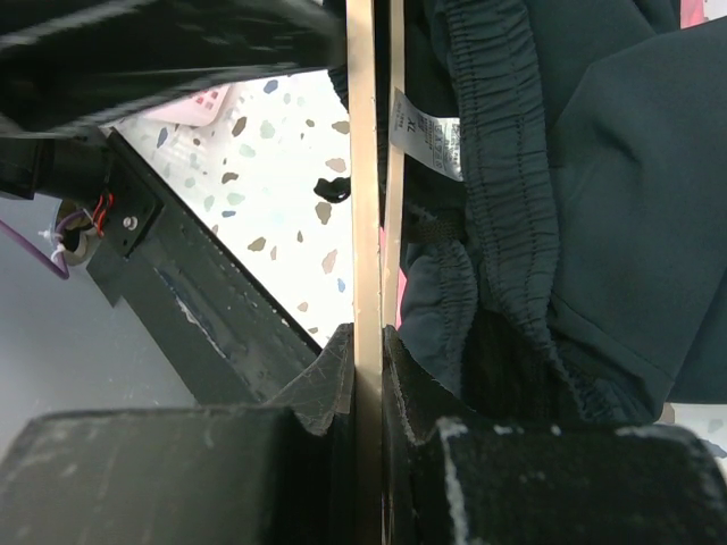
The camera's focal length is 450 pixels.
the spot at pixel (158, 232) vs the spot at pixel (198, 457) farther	The spot at pixel (158, 232)
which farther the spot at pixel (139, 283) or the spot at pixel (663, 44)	The spot at pixel (139, 283)
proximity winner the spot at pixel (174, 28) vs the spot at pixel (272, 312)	The spot at pixel (174, 28)
